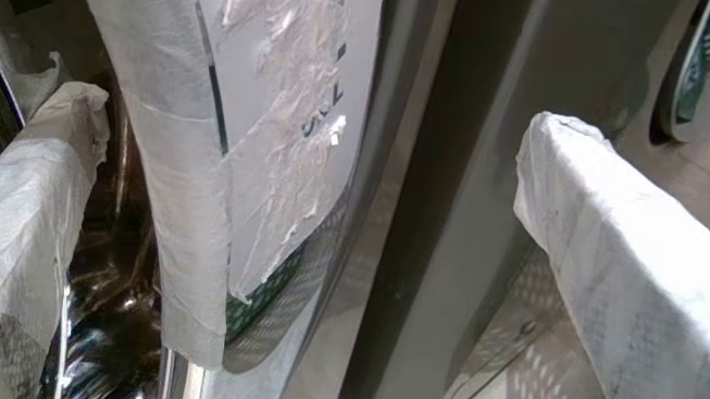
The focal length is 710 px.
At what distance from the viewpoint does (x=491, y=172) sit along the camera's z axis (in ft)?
0.997

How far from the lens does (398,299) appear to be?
363 mm

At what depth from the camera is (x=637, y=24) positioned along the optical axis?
28.0cm

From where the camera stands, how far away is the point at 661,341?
0.088m

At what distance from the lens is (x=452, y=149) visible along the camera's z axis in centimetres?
28.0

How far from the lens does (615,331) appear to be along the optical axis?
0.099m

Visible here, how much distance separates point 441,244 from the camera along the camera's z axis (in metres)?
0.330
